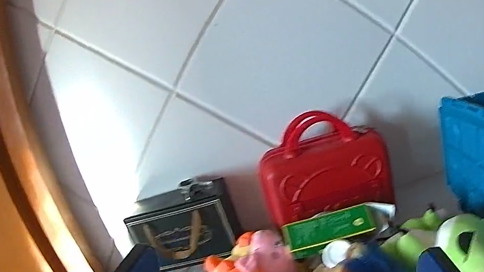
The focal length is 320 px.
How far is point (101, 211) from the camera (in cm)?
82.5
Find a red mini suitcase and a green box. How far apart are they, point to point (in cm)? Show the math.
Red mini suitcase: pixel (342, 167), depth ≈ 66.8 cm
Green box: pixel (307, 237), depth ≈ 54.2 cm
Offset in the image plane ≈ 14.4 cm
Depth offset = 66.8 - 54.2 = 12.6 cm
Distance = √(offset in the image plane² + depth offset²) = √(14.4² + 12.6²) = 19.1 cm
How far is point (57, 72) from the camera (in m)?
0.69
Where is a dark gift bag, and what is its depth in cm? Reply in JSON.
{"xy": [190, 223], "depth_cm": 73.2}
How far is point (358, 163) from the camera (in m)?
0.67
